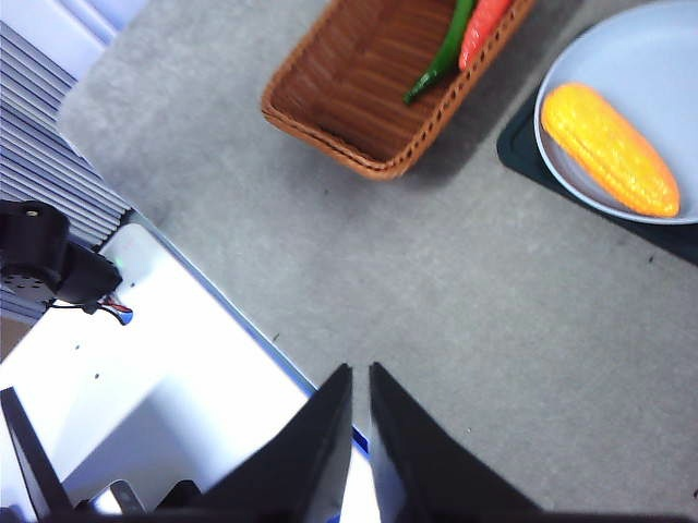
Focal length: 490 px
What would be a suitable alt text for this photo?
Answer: A robot gripper's view of a grey surface with toy-like corn on a plate and red and green peppers in a brown basket.
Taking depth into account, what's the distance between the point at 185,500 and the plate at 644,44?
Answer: ~57.4 cm
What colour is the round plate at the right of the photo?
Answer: The plate is a pale blue-grey.
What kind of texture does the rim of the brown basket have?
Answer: A woven, braided texture
